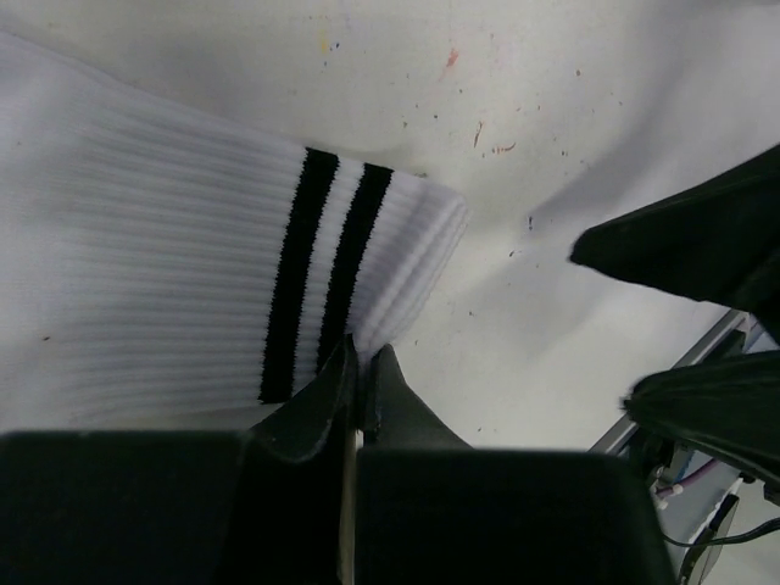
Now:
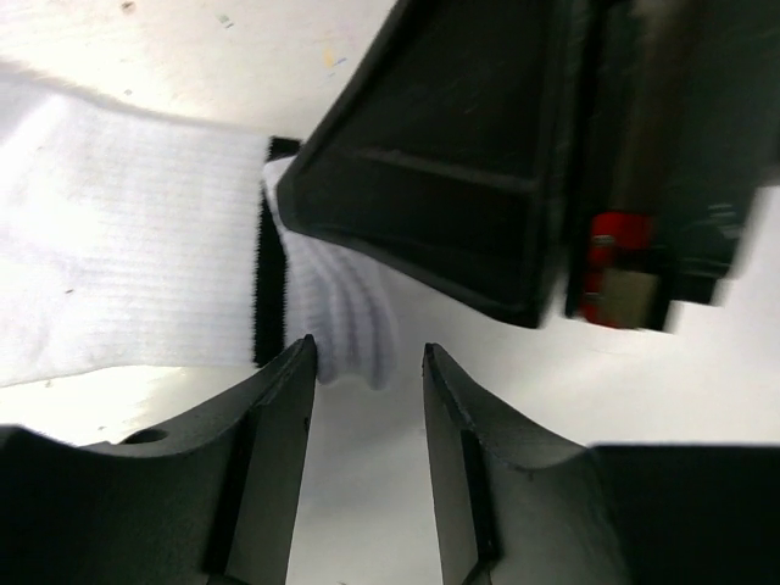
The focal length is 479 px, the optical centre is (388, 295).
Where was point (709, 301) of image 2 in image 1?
moved
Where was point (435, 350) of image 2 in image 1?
on the gripper
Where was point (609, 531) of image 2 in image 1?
on the gripper
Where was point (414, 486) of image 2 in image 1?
hidden
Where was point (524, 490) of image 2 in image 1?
on the gripper
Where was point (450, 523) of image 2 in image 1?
on the gripper
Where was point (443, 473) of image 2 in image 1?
on the gripper
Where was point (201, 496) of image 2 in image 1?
on the gripper
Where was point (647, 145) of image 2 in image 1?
out of view
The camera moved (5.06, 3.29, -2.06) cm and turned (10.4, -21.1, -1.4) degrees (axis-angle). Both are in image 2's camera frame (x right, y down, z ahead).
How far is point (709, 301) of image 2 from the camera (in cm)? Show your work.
In image 1: it moved, so can't triangulate
Estimated depth ≈ 6.8 cm
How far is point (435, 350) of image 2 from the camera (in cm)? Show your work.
In image 1: it moves with the camera, so can't triangulate
Estimated depth ≈ 13.5 cm
